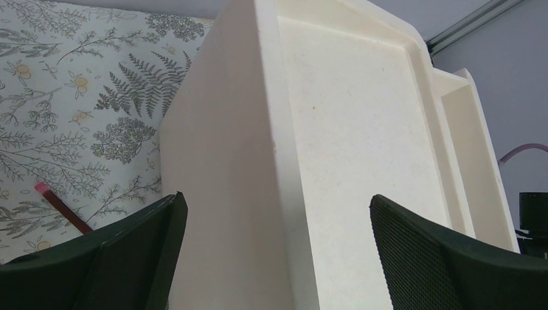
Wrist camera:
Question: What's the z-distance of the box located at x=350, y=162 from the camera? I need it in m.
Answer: 0.217 m

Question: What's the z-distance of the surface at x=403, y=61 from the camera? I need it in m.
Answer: 0.280 m

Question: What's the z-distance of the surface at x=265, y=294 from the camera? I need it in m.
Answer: 0.158 m

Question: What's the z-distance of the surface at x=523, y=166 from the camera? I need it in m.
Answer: 0.633 m

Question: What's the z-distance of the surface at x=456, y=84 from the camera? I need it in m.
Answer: 0.368 m

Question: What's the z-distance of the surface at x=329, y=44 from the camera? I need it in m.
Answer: 0.238 m

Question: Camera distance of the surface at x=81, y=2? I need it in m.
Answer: 0.410 m

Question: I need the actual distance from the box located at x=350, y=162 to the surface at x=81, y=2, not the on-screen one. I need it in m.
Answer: 0.409 m

